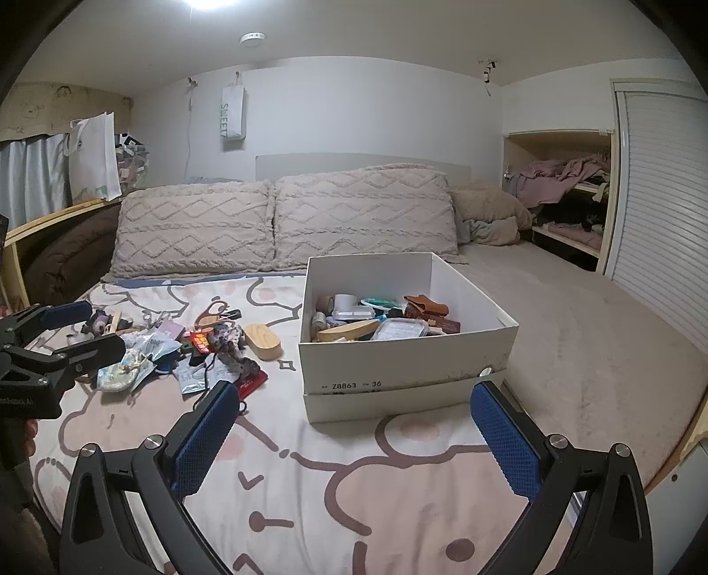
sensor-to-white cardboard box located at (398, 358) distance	28.1 cm.
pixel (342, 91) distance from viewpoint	106.5 cm.
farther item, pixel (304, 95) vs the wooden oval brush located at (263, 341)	Pixel (304, 95).
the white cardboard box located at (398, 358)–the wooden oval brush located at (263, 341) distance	24.1 cm.
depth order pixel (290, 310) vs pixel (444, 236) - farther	Pixel (444, 236).
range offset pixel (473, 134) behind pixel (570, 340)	77.8 cm.
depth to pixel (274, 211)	92.4 cm.
